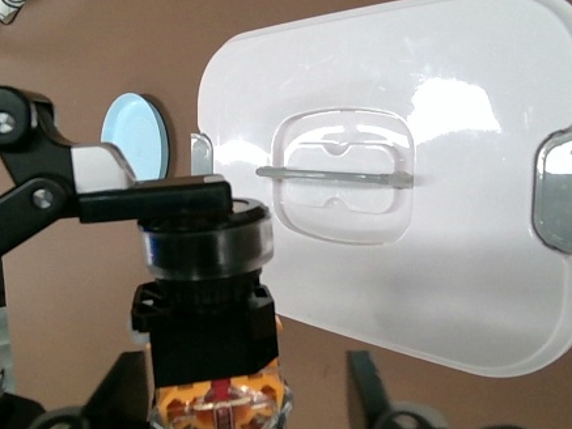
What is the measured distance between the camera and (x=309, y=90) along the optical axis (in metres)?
0.376

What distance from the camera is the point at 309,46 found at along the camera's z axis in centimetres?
37.3

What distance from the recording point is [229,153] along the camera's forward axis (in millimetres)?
435

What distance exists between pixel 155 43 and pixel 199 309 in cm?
70.4

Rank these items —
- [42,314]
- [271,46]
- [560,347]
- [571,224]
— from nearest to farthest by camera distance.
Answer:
[571,224], [560,347], [271,46], [42,314]

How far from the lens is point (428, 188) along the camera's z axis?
32.0cm

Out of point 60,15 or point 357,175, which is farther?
point 60,15

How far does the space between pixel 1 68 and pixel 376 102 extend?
113.5cm

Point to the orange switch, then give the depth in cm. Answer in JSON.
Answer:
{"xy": [208, 323], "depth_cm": 13.2}

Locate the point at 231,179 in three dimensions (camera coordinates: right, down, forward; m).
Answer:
(-0.047, -0.030, 0.436)

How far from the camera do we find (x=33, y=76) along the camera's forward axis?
3.443ft

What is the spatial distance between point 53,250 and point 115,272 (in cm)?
24.3

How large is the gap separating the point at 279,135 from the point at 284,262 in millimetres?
100

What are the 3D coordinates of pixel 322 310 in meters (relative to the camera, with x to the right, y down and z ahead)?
(0.027, 0.072, 0.385)

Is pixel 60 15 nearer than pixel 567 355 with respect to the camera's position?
No

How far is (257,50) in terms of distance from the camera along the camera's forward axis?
0.407 meters

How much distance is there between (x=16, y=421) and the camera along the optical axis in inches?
5.83

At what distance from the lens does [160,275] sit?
0.432ft
